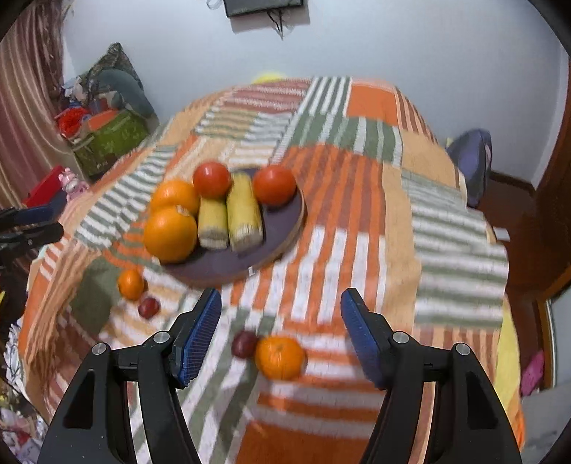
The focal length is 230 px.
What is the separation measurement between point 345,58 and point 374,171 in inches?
39.61

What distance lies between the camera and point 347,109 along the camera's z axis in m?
0.426

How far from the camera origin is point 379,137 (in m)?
0.352

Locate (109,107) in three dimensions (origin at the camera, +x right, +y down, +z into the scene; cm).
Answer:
(-116.2, -84.6, 100.0)

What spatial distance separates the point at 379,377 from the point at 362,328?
25mm

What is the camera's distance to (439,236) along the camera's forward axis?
22.4 cm

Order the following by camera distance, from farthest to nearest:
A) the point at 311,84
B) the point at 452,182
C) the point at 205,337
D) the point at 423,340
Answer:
1. the point at 311,84
2. the point at 452,182
3. the point at 423,340
4. the point at 205,337

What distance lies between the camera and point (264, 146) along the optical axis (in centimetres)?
39.0

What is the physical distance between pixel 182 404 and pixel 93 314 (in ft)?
0.574

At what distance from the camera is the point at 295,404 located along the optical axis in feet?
0.432

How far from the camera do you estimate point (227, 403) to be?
0.427 ft

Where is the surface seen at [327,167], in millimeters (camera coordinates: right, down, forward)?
(64, -100, 339)

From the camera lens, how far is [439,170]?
13.13 inches

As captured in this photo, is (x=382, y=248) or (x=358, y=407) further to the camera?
(x=382, y=248)

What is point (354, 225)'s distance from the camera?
9.56 inches

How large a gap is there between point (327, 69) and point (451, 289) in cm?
122.6

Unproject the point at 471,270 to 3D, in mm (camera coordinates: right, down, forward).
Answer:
(186, 37, 169)

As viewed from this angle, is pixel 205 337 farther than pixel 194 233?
No

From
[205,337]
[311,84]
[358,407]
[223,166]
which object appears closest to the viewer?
[205,337]

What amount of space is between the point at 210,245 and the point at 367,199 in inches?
7.65

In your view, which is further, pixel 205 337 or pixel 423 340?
pixel 423 340

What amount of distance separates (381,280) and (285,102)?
45.3cm

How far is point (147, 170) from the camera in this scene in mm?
405
